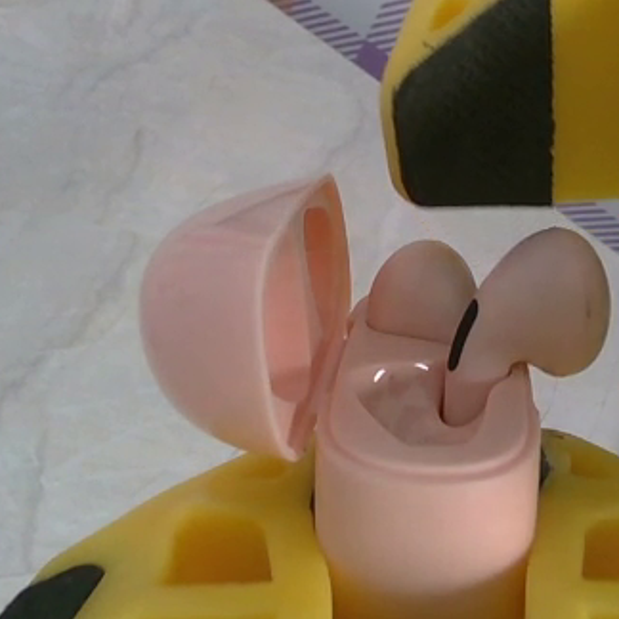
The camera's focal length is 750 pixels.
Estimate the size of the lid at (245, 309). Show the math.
Real size ≈ 2.5 cm
Opposite edges: (245, 195), (245, 449)
Size in the image = 449 - 195 = 254 px
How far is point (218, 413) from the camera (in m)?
0.069
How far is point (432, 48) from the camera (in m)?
0.074
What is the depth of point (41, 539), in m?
0.328
